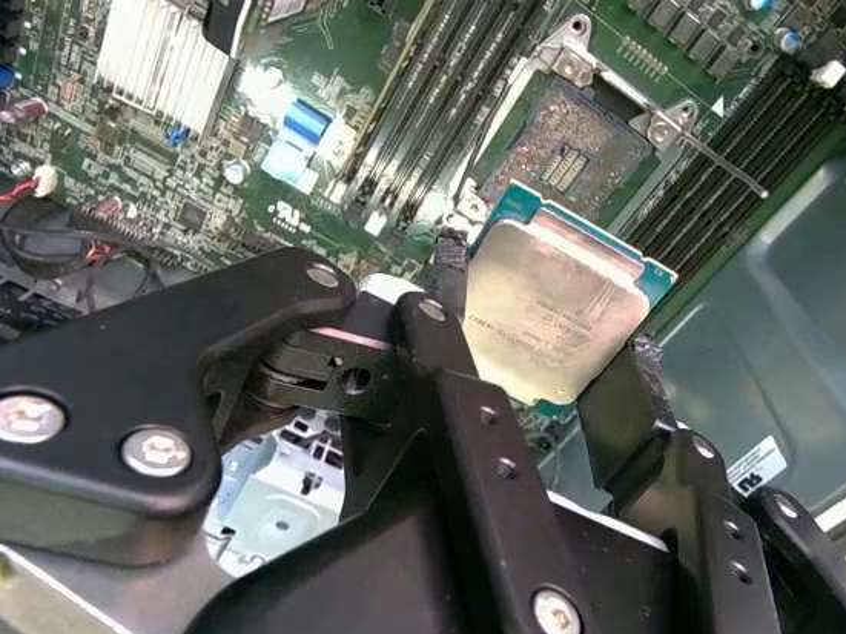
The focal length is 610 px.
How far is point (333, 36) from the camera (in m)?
0.237
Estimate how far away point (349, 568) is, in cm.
6.3
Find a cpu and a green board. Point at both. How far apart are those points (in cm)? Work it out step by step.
Cpu: at (553, 315), depth ≈ 14.3 cm
Green board: at (330, 69), depth ≈ 24.5 cm
Gap across the image ≈ 13.4 cm
Depth gap = 24.5 − 14.3 = 10.2 cm
Total distance = √(gap across the image² + depth gap²) = √(13.4² + 10.2²) = 16.8 cm
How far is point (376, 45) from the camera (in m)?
0.239
